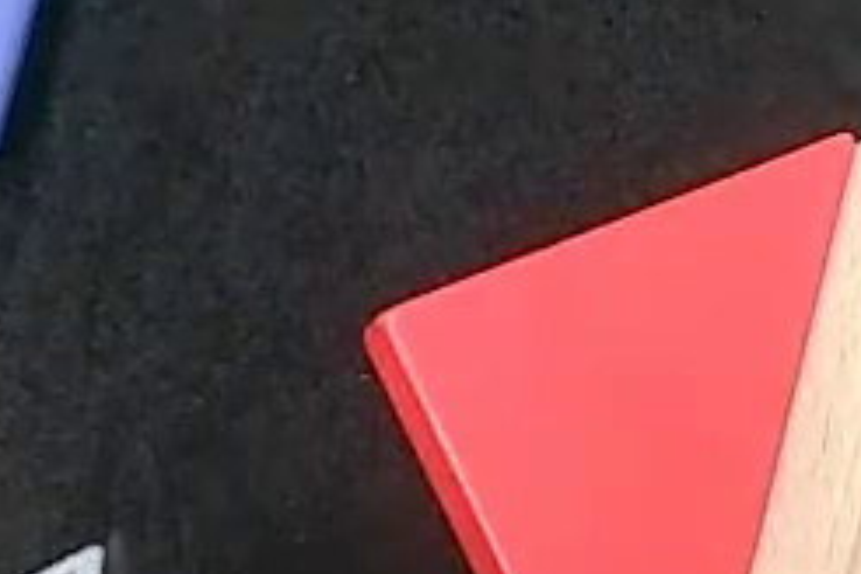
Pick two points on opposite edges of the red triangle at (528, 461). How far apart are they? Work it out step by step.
True size: about 4.0 cm
Edge pixels: (403, 430), (760, 519)
Size in the image = sqrt((760 - 403)^2 + (519 - 430)^2) = 368 px
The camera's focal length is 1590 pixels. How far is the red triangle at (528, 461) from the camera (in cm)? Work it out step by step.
Distance = focal length * true size / size in the image = 1590 * 4.0 / 368 = 17.3 cm
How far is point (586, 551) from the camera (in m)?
0.171
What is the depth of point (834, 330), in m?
0.184
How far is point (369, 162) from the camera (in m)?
0.195
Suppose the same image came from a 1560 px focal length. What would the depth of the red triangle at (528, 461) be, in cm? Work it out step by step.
Distance = focal length * true size / size in the image = 1560 * 4.0 / 368 = 17.0 cm
